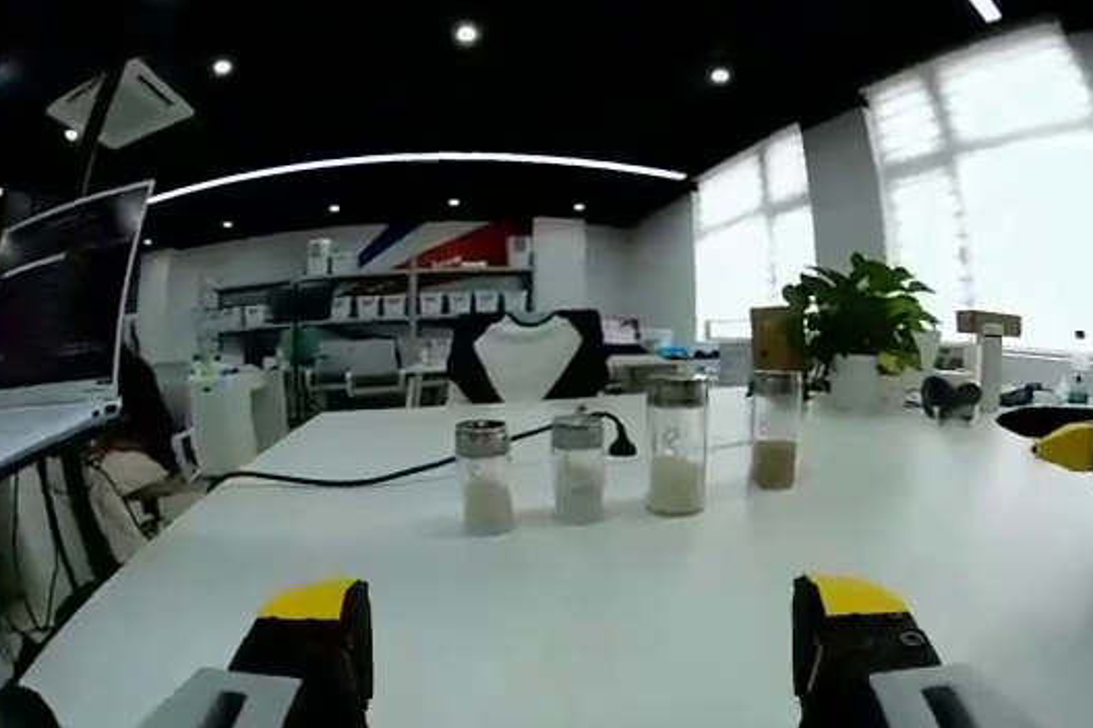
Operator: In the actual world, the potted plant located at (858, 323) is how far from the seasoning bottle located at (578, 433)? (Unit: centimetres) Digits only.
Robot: 80.4
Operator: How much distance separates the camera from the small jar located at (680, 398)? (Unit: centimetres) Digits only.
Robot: 35.6
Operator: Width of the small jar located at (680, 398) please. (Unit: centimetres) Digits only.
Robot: 5.0
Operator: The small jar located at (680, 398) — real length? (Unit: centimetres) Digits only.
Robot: 12.0
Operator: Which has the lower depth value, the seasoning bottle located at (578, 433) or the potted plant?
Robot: seasoning bottle
